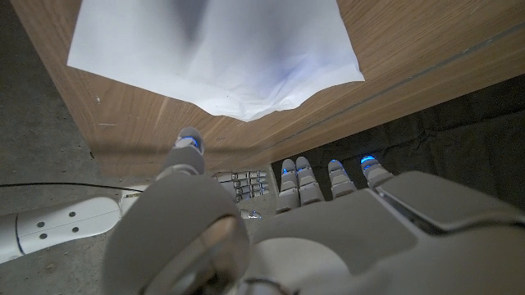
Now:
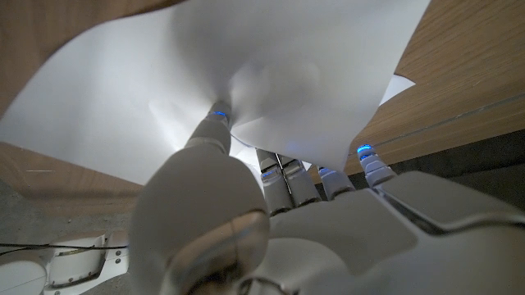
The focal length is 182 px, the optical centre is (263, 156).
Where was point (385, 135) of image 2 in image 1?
[392, 77]
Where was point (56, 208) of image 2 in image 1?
[112, 165]
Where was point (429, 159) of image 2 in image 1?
[449, 108]
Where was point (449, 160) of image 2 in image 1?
[471, 106]
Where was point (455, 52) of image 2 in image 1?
out of view
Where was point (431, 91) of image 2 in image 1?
[428, 22]
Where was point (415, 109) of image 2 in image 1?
[416, 44]
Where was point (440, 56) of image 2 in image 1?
out of view
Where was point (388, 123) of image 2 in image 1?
[392, 62]
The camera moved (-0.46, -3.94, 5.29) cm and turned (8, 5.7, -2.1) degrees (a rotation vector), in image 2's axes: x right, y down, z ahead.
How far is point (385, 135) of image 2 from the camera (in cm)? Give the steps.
Match in image 1: (392, 77)
Lens distortion: small, but non-square pixels can throw off triangulation
Estimated depth ≈ 29.6 cm
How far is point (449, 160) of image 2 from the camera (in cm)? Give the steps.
Match in image 1: (471, 106)
Lens distortion: small
With the camera's turn undone = (471, 106) rotated by (-8, -5.7, 2.1) degrees = (430, 142)
Parallax in x = 430 − 449 = -19 px
Pixels from centre = 430 − 263 = 167 px
Depth = (focal length × move right − pixels from centre × move ahead) ÷ parallax = (182 × (-0.46) − 167 × 5.29) ÷ (-19) = (-83.72 − 883.43) ÷ (-19) = -967.15 ÷ (-19) = 50.9 cm
